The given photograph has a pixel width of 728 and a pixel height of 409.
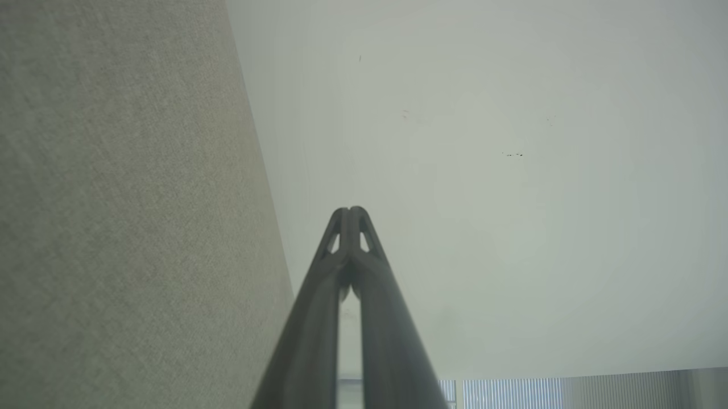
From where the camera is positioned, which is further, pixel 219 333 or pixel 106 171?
pixel 219 333

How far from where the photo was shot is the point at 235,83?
302mm

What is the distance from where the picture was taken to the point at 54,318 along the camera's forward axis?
12.2 cm

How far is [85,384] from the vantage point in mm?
136

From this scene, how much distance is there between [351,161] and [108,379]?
20.71 inches

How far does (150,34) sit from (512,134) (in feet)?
2.058

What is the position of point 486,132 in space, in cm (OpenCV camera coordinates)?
(26.8, -13.9, 59.3)

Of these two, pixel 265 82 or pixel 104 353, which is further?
pixel 265 82

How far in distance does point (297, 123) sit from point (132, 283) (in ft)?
1.514

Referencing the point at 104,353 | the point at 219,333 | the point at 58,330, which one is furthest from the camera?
the point at 219,333

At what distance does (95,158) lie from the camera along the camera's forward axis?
142 mm

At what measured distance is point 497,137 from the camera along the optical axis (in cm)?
60.0

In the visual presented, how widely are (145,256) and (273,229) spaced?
24.4 centimetres

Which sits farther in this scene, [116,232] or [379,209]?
[379,209]

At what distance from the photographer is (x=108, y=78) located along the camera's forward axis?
148 millimetres

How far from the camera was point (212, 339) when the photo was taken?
0.824 ft

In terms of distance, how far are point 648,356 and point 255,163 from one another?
131.2cm

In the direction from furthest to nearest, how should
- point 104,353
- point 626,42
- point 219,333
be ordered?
1. point 626,42
2. point 219,333
3. point 104,353

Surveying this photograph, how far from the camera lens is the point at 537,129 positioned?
1.923 feet

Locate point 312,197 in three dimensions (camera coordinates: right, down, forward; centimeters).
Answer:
(-12.0, 0.3, 68.0)

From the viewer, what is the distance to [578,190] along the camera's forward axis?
2.079 ft

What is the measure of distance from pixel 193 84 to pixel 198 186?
8.4cm

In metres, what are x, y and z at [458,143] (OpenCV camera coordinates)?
(0.211, -0.117, 0.607)
